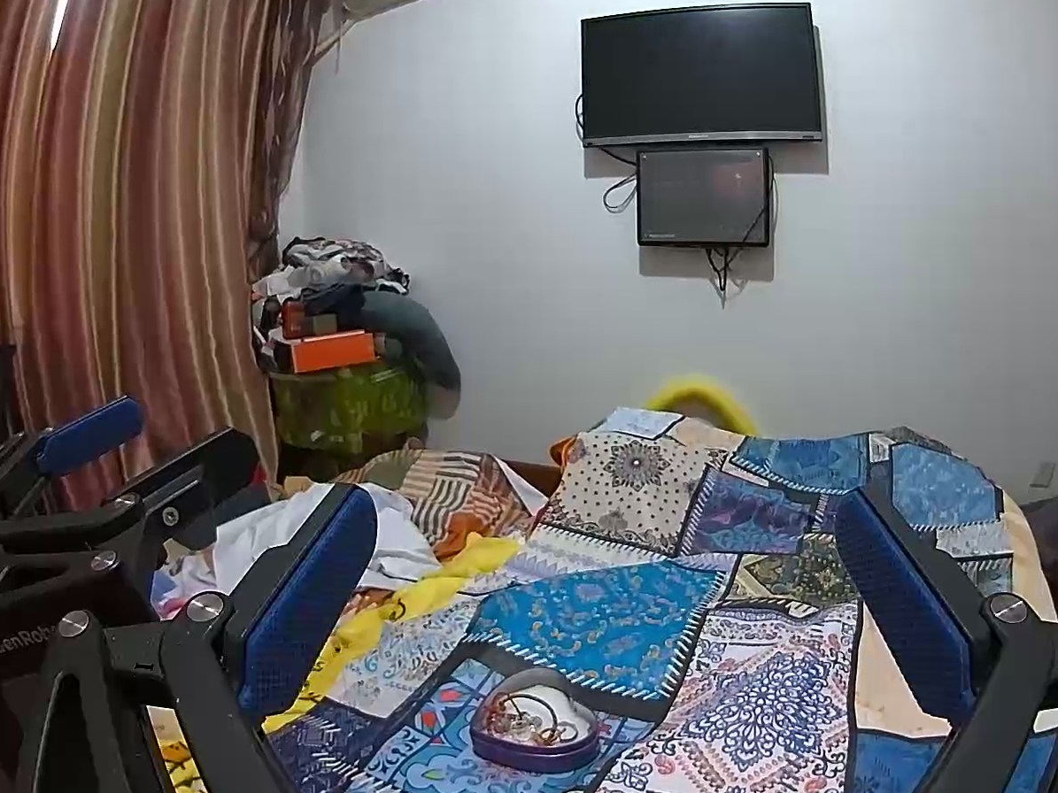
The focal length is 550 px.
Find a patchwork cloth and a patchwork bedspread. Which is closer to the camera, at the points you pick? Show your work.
Patchwork cloth: pixel (625, 489), depth ≈ 84.6 cm
Patchwork bedspread: pixel (679, 578), depth ≈ 62.5 cm
Comparison: 62.5 < 84.6
Answer: patchwork bedspread
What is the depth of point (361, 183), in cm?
203.8
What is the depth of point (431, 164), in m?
1.92
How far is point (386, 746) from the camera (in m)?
0.33
